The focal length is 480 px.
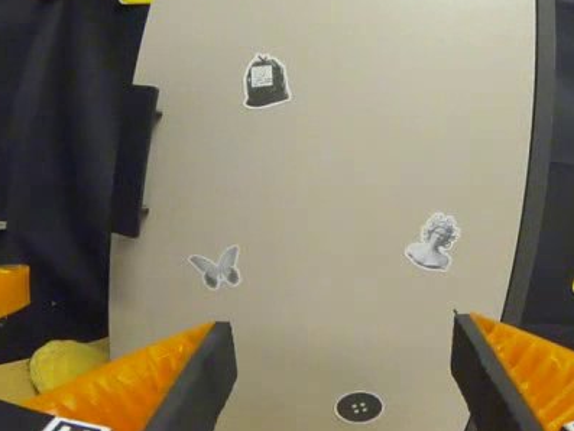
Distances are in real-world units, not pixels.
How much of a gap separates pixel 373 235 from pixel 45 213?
889 mm

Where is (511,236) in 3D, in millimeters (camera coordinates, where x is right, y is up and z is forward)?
(166, -24, 321)

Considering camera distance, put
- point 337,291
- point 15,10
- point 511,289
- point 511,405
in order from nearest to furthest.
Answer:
point 511,405, point 511,289, point 337,291, point 15,10

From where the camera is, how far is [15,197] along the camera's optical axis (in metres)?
0.974

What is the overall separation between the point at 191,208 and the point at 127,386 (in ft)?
0.965

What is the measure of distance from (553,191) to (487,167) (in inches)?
21.63

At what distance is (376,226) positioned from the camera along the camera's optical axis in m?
0.352

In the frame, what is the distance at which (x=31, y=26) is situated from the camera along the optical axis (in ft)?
3.126

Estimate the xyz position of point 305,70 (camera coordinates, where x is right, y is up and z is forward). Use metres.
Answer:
(0.014, 0.133, 0.359)

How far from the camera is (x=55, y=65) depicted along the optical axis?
3.208ft

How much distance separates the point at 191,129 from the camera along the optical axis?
1.298 feet

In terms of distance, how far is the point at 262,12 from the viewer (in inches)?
14.49

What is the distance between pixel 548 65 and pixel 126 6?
95.6 centimetres

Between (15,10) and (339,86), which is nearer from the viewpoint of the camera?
(339,86)

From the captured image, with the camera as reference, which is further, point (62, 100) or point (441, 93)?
point (62, 100)

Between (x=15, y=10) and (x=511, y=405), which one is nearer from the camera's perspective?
(x=511, y=405)

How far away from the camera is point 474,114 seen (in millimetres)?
322

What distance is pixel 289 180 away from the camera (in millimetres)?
370

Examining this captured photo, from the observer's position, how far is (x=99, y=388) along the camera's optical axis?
112mm

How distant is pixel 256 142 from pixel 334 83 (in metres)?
0.084

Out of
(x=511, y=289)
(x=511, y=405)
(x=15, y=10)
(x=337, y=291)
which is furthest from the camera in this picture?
(x=15, y=10)

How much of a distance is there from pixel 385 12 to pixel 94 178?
2.594ft

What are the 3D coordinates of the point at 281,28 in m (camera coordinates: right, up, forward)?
(-0.007, 0.178, 0.363)
